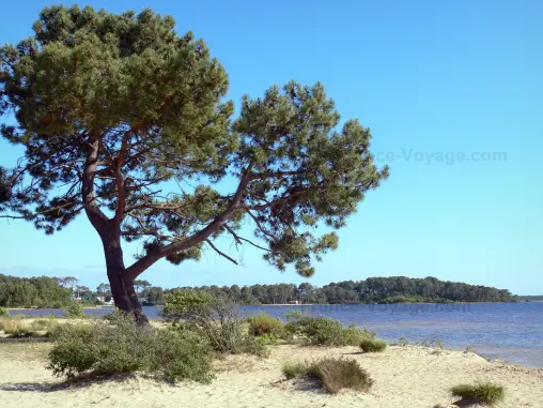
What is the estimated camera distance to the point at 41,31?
18.8m

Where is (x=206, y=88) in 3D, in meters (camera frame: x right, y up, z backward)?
(-1.75, 3.12, -15.28)

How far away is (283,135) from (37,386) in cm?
1015

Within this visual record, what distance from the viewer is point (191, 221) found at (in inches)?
786

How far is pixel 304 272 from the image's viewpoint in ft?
63.9

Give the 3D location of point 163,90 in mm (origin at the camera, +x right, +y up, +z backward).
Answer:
(-2819, 2943, -14694)

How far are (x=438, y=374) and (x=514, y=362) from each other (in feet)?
25.0

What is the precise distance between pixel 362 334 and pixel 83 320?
1033 centimetres

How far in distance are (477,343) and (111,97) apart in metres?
23.1

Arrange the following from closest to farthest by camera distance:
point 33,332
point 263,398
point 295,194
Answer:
point 263,398
point 295,194
point 33,332

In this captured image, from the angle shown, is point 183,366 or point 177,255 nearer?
point 183,366

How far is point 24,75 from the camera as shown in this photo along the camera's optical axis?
52.8 ft

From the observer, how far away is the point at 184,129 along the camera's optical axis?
15.0m

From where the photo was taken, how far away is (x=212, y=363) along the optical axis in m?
13.8

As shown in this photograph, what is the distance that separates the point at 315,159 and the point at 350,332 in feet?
24.0

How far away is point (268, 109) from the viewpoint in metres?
17.2

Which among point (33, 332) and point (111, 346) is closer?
point (111, 346)

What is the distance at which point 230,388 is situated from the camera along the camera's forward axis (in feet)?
37.7

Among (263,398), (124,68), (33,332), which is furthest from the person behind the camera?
(33,332)

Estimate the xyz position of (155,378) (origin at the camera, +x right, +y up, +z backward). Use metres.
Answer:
(-2.29, -3.44, -11.08)

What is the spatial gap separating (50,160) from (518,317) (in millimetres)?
61647

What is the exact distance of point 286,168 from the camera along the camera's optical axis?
1817cm

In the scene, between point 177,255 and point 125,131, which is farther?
point 177,255
